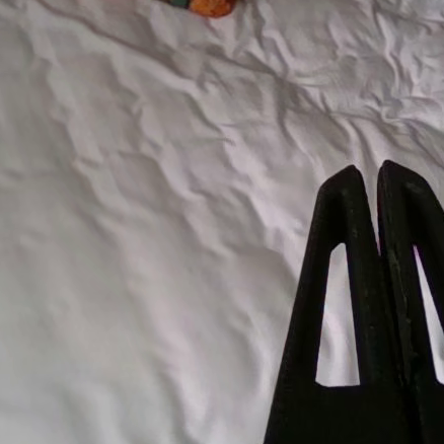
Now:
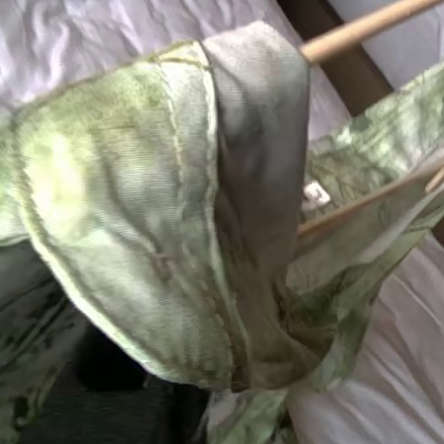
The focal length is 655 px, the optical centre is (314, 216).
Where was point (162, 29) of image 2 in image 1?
out of view
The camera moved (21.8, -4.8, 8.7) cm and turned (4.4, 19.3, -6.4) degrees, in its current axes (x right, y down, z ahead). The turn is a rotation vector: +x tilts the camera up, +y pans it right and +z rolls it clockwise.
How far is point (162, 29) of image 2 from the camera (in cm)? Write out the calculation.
In image 1: out of view, so can't triangulate
Estimated depth ~ 92.1 cm
